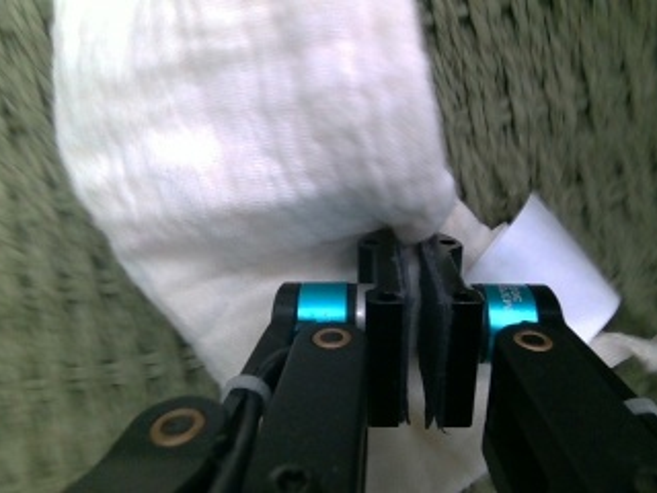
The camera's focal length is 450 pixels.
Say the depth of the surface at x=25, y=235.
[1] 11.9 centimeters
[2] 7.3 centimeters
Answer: [1]
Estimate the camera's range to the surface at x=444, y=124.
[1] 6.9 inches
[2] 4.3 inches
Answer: [2]
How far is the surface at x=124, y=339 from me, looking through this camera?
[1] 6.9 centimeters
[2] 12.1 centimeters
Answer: [2]
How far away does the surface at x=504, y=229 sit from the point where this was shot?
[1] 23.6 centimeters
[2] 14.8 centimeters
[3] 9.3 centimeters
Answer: [3]
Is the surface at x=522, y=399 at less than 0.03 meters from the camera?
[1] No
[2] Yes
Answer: [1]
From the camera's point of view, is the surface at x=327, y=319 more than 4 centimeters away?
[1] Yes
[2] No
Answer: [1]
